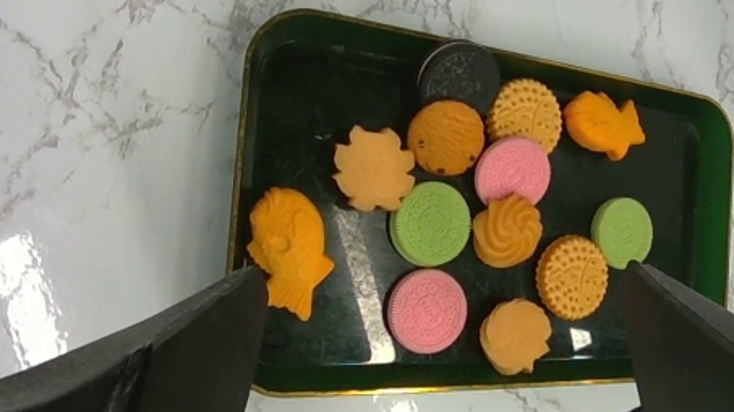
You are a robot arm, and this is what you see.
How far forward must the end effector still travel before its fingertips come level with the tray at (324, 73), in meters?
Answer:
Roughly 0.18 meters.
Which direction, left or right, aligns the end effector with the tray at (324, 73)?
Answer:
Left.
